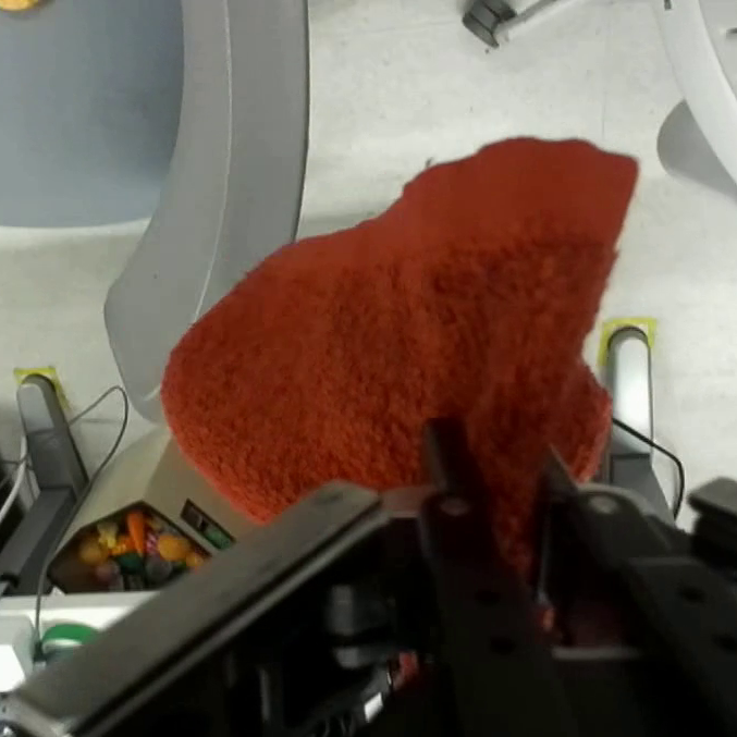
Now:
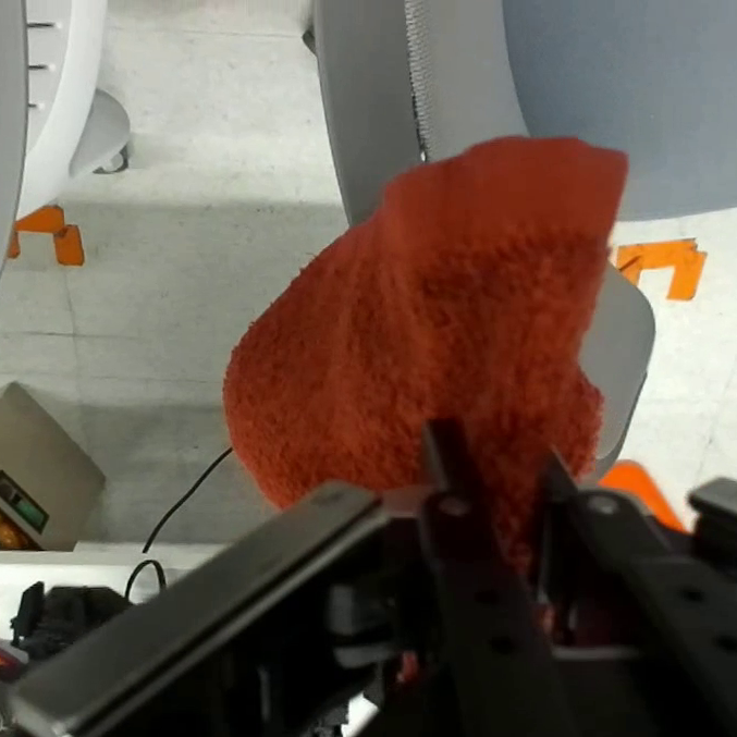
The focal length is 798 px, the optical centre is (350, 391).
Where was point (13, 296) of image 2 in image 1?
hidden
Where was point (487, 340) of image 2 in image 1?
moved
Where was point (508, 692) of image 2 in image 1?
on the gripper
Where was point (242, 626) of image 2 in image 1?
on the gripper
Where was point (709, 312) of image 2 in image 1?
out of view
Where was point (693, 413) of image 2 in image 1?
out of view
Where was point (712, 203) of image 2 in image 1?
out of view
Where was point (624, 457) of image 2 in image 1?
out of view
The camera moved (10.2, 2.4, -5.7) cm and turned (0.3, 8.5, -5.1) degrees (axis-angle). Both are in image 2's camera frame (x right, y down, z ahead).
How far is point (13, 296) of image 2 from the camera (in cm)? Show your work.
Same point in image 1: hidden, so can't triangulate
Depth by eye: about 138.0 cm
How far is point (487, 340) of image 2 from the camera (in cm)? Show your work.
Same point in image 1: it moved, so can't triangulate
Depth by eye: about 16.4 cm
